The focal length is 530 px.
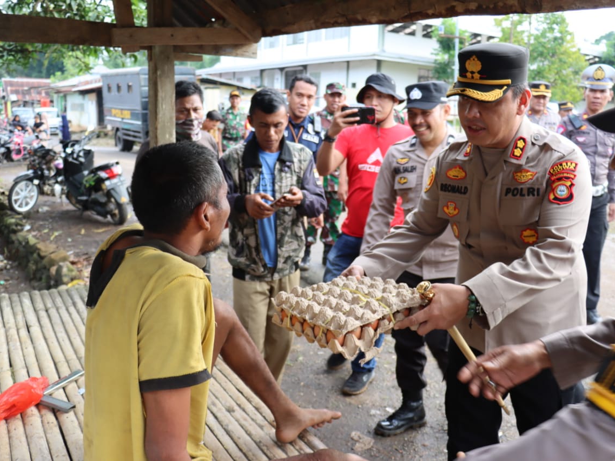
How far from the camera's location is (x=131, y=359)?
1.50 metres

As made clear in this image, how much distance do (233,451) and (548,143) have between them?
1.92m

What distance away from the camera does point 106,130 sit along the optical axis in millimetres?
29265

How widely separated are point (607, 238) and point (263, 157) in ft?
25.4

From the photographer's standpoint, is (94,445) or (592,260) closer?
(94,445)

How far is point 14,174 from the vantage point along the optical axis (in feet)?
52.5

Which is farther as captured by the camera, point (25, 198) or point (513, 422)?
point (25, 198)

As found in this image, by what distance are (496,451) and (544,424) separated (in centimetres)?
13

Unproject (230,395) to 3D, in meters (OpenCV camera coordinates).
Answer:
(-0.42, 0.91, 2.90)

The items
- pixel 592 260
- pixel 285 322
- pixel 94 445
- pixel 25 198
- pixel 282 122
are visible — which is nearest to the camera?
pixel 94 445

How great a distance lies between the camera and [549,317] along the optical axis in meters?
2.18

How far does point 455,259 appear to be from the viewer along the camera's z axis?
322cm

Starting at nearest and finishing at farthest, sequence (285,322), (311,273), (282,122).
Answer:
(285,322)
(282,122)
(311,273)

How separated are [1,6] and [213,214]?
5706 millimetres

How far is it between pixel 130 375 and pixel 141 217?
1.63ft

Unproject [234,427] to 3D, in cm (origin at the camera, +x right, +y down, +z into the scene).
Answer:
(-36, 96, 257)

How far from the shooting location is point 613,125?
128cm

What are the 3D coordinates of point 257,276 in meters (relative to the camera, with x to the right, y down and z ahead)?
(-0.32, 0.30, 3.41)

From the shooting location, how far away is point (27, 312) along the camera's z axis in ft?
13.1

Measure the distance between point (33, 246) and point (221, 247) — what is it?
2.59m

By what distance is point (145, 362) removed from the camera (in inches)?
58.0

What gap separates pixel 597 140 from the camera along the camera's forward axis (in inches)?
217

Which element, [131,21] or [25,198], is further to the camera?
[25,198]
